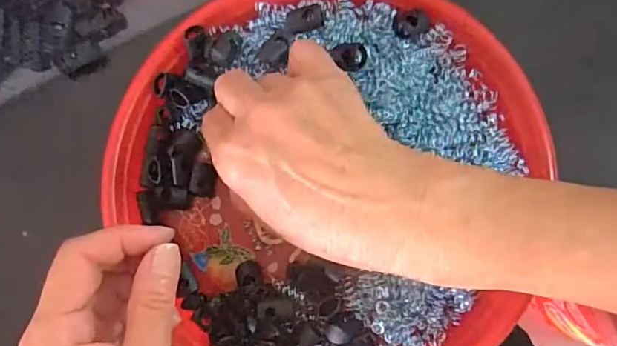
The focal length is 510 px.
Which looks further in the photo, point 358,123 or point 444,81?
point 444,81

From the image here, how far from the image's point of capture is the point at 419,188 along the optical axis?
0.213 m

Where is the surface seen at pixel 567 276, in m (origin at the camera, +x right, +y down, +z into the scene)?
(0.101, 0.041, 0.203)

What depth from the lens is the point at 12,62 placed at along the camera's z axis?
32.0 centimetres

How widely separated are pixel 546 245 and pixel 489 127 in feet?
0.313

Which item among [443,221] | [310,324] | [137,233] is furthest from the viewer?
[310,324]

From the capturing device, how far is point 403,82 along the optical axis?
0.286m

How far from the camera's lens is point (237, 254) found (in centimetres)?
29.9

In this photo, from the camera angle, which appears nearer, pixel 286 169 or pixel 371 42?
pixel 286 169

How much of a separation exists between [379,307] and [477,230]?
0.295 ft

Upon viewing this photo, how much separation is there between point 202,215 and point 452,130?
5.98 inches

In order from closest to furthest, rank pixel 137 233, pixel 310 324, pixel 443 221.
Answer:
pixel 443 221 < pixel 137 233 < pixel 310 324

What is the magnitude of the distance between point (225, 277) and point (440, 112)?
15.5 centimetres

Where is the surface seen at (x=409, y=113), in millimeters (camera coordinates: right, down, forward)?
(55, -33, 285)

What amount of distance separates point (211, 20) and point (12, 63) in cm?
13.7

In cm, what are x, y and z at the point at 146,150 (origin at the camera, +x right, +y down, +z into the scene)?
(-9.6, -1.4, 29.8)

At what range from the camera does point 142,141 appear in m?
0.297

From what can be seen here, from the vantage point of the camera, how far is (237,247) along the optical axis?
300 mm

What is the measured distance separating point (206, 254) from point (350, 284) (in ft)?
0.284

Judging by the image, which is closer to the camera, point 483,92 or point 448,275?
point 448,275

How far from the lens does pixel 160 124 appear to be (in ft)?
0.987

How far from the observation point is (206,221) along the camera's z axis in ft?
0.994

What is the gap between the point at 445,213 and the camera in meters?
0.209
